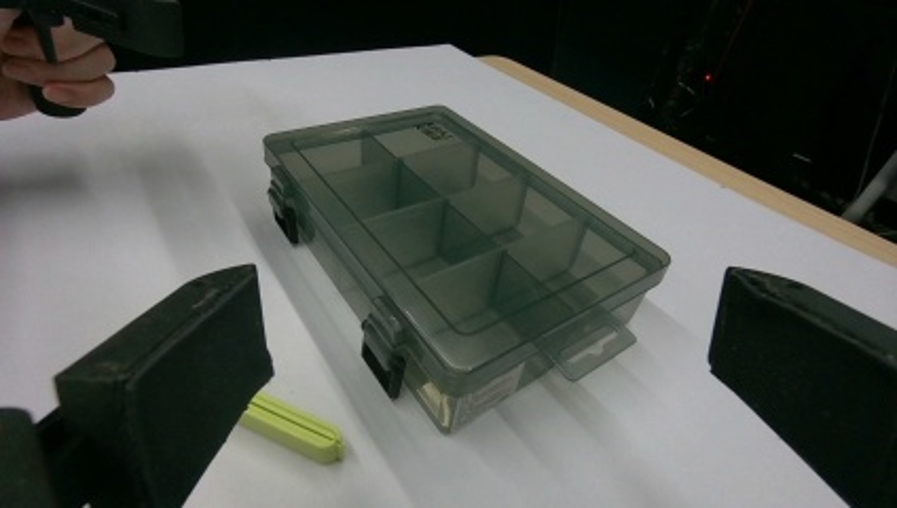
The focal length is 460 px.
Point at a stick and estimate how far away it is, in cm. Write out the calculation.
Position in the image: (295, 424)
Opposite edges: (286, 448), (304, 412)
Span in the image = √((304 - 286)² + (448 - 412)²) = 40 px
Real span ≈ 1.5 cm
Distance = focal length · real span / span in the image = 460 · 1.5 / 40 = 17.2 cm
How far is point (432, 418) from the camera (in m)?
0.189
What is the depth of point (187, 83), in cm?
43.2
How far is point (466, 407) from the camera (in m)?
0.179
